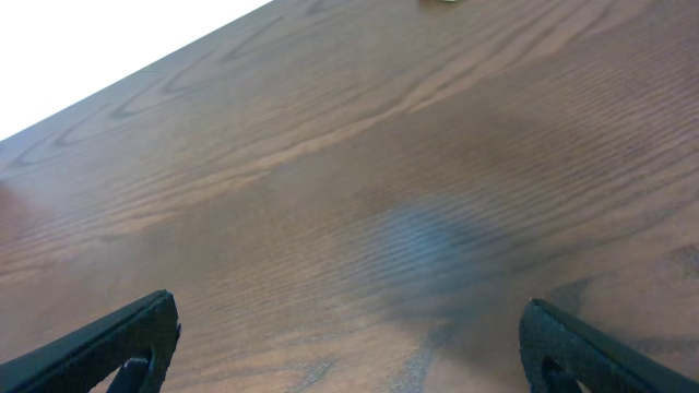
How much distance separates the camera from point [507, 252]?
Close to 8.7 inches.
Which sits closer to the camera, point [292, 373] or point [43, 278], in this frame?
The nearer one is point [292, 373].
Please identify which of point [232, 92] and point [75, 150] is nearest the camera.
The nearer one is point [232, 92].
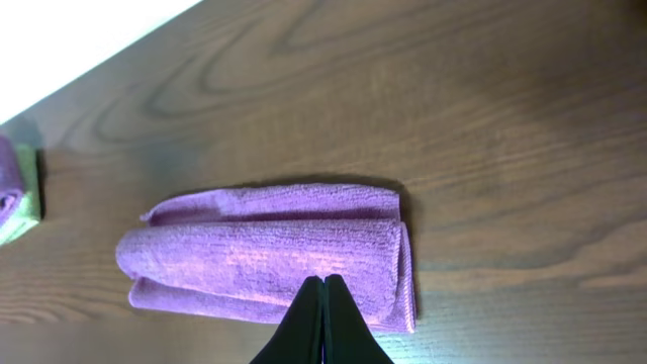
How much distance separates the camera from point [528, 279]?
Close to 8.3 inches.
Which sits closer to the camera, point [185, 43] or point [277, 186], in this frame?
The nearer one is point [277, 186].
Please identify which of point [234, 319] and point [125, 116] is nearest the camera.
The nearer one is point [234, 319].
